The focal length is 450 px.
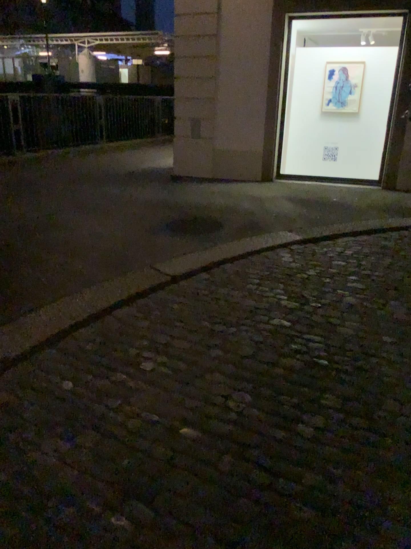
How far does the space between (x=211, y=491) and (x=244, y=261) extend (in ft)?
7.73

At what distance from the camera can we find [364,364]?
91.9 inches

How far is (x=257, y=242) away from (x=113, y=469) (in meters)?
2.80

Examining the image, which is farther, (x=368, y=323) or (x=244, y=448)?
(x=368, y=323)

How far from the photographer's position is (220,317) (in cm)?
288

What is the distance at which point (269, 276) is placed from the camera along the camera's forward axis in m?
3.48

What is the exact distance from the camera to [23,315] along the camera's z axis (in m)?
2.83

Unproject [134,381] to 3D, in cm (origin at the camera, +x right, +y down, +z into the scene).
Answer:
(-35, 56, 226)

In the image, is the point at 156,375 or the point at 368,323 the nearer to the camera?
the point at 156,375

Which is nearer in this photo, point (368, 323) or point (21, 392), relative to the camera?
point (21, 392)

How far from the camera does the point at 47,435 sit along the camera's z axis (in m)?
1.91

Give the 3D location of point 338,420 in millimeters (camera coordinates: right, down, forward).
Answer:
(574, 651, 1943)

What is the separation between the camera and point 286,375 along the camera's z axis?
228 cm

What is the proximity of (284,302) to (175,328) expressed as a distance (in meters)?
0.79

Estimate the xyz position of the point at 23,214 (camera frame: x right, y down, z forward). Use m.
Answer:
(-1.90, -0.56, 4.74)

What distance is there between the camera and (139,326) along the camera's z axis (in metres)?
2.79

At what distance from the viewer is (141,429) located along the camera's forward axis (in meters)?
1.93

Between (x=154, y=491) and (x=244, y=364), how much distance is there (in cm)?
90

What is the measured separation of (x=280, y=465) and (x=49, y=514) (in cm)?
84

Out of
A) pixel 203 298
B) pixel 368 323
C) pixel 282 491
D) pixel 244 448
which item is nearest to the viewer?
pixel 282 491

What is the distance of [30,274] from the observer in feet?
11.1

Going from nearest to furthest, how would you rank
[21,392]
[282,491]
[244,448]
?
[282,491] → [244,448] → [21,392]

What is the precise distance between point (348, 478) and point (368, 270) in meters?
2.17
